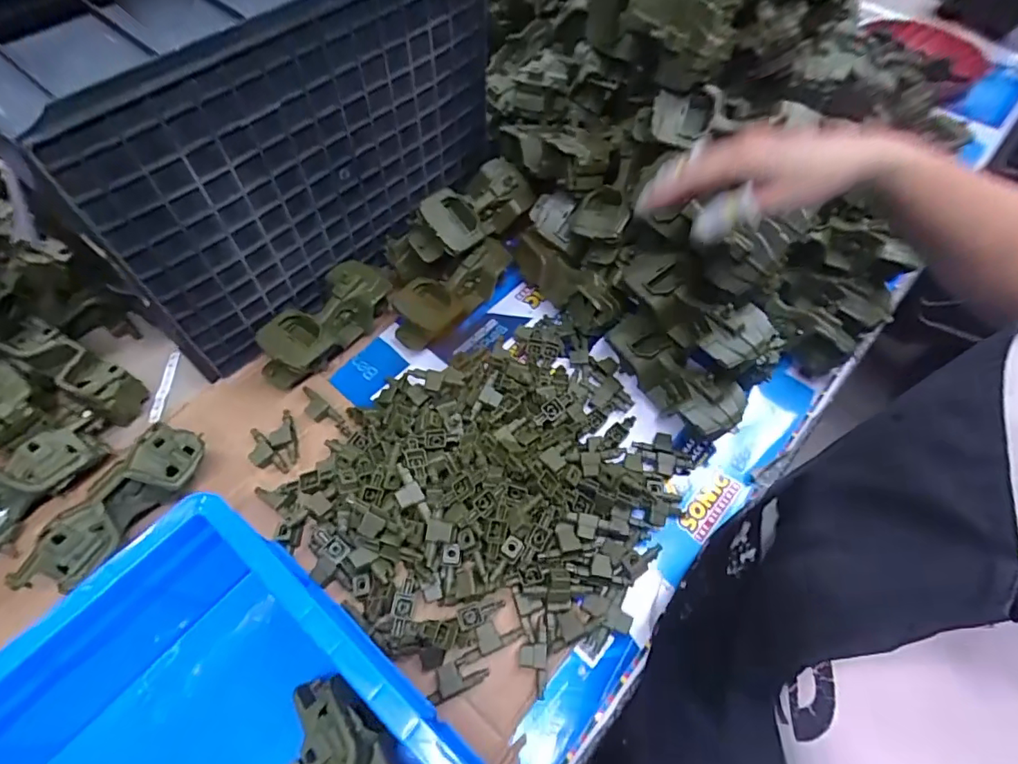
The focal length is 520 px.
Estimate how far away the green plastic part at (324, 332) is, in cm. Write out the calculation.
Edges: (263, 375), (387, 273)
Physical span ≈ 20.0 cm
Span in pixels = √((387 - 263)² + (375 - 273)²) = 161 px
Depth = focal length · physical span / span in pixels = 520 · 20.0 / 161 = 64.6 cm
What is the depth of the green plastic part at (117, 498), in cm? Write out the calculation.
Edges: (15, 590), (187, 429)
Physical span ≈ 23.9 cm
Span in pixels = √((187 - 15)² + (590 - 429)²) = 236 px
Depth = focal length · physical span / span in pixels = 520 · 23.9 / 236 = 52.7 cm
